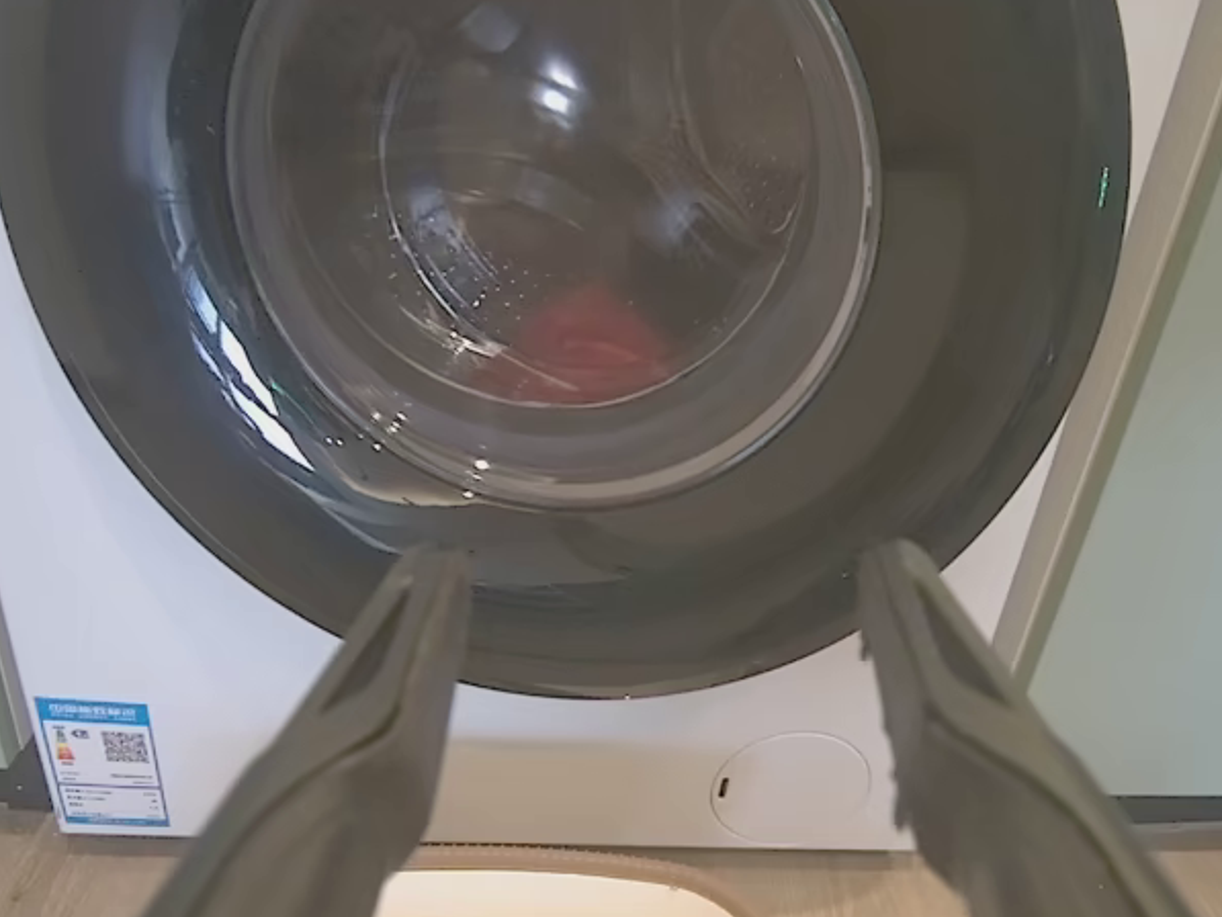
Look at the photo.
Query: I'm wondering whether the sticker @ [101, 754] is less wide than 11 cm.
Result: Yep
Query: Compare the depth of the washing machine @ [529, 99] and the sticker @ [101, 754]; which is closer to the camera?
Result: The washing machine
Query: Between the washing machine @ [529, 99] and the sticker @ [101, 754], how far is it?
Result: 19.6 in
